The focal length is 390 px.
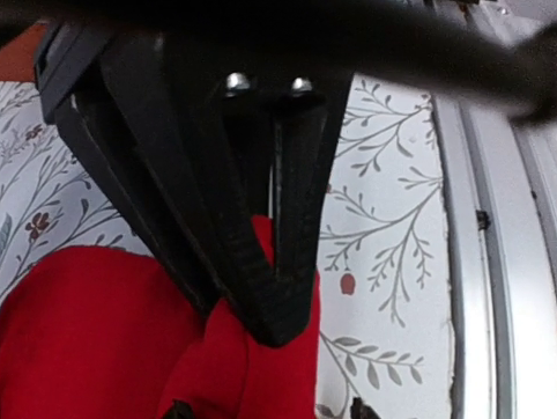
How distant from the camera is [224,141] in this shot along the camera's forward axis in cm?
7.5

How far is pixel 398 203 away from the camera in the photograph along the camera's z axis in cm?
15.5

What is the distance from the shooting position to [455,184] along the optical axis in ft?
0.519

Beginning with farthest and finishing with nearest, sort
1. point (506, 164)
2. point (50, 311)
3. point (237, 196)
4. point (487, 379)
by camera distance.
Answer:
point (506, 164) → point (50, 311) → point (487, 379) → point (237, 196)

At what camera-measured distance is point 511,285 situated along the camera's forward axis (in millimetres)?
126

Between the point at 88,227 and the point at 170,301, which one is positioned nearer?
the point at 170,301

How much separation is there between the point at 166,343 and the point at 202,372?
3.1cm

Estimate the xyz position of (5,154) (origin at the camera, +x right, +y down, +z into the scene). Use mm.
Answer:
(-176, -37, 211)

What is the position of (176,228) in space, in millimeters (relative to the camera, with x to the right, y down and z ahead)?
(-25, 5, 95)

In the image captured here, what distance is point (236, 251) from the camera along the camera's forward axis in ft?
0.269

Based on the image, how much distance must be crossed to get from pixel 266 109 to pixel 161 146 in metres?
0.033

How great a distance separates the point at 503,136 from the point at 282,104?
0.136 meters

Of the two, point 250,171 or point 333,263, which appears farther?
point 333,263

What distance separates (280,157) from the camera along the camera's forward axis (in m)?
0.099

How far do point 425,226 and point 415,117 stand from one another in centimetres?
6.8

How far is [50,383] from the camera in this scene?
11.2 cm

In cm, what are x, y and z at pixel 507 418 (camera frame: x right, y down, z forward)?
(7.3, 6.5, 9.8)

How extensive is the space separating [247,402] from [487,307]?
3.52 inches

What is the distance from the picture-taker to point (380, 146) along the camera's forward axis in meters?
0.176

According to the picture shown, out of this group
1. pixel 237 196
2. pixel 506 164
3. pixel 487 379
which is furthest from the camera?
pixel 506 164

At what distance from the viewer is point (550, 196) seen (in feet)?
0.485

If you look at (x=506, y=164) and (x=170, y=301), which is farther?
(x=506, y=164)

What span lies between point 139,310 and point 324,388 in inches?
2.65
